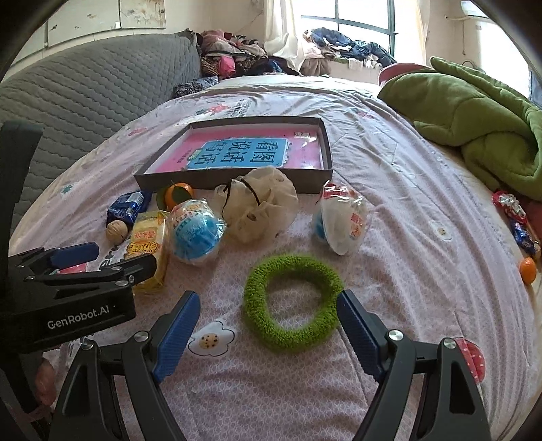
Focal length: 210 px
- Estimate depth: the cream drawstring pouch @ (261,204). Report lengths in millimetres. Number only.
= 188
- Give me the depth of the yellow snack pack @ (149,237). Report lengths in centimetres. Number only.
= 17.4
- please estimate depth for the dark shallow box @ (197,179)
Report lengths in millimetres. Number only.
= 262
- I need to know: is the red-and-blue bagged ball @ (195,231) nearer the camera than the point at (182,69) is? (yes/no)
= yes
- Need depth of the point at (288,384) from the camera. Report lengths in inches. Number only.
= 4.4
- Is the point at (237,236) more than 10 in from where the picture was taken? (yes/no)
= no
